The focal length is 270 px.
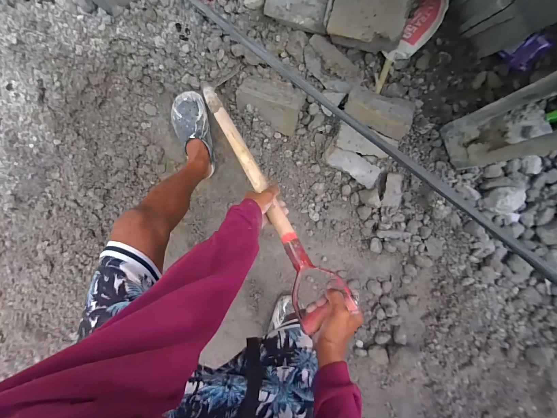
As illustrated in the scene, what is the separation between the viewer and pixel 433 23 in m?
0.795

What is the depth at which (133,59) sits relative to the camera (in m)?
0.827

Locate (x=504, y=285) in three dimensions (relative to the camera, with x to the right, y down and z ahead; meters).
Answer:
(0.833, 0.284, 0.998)

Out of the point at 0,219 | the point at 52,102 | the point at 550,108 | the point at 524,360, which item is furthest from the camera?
the point at 524,360

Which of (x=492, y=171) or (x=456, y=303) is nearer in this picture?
(x=492, y=171)

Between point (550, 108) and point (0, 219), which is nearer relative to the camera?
point (550, 108)

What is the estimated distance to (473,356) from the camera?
3.554 feet

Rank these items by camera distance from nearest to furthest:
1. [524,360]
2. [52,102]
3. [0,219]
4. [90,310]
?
[90,310] < [52,102] < [0,219] < [524,360]

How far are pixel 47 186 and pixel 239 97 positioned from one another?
68.8 centimetres

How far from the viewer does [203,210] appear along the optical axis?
3.284ft

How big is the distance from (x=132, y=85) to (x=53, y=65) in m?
0.197

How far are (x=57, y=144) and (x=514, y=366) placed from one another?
1.830 metres

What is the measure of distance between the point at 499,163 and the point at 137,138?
3.909 ft

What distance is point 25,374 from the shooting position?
160 millimetres

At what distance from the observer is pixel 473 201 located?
2.931 feet

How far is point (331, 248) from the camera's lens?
1.052m

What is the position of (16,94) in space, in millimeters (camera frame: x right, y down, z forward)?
(-783, -342, 807)

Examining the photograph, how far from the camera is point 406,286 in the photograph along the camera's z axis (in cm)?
106.5

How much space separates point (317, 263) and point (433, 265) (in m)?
0.440

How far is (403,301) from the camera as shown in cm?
107.3

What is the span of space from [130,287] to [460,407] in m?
1.408

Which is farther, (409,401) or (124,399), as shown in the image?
(409,401)

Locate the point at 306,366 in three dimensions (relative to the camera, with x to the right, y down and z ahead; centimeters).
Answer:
(5.7, 32.4, 55.7)
